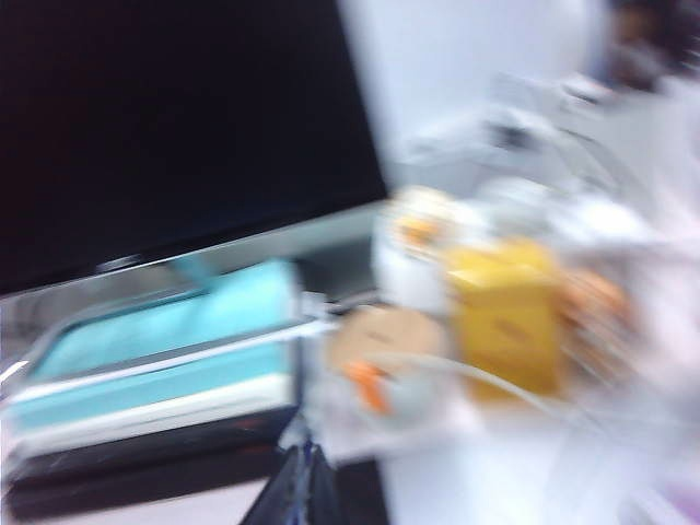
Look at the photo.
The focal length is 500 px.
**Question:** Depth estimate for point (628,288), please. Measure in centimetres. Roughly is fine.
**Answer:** Roughly 47 cm from the viewpoint.

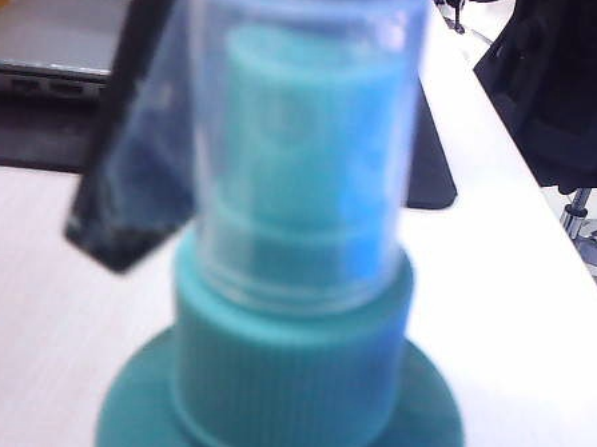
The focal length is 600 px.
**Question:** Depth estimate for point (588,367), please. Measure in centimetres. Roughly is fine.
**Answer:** Roughly 19 cm from the viewpoint.

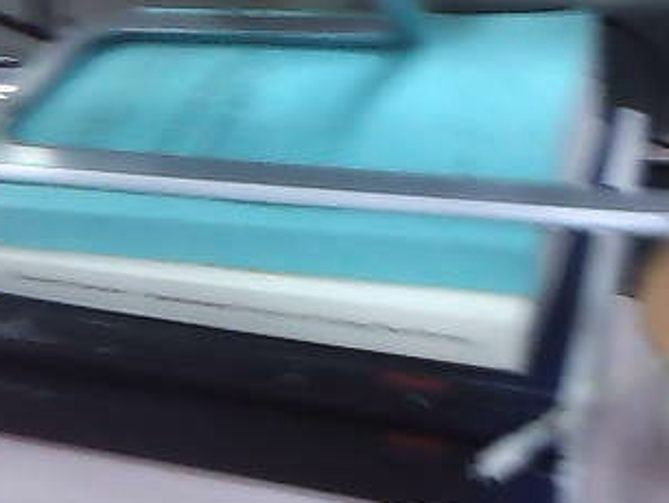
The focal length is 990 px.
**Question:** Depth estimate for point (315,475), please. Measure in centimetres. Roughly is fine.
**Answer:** Roughly 40 cm from the viewpoint.

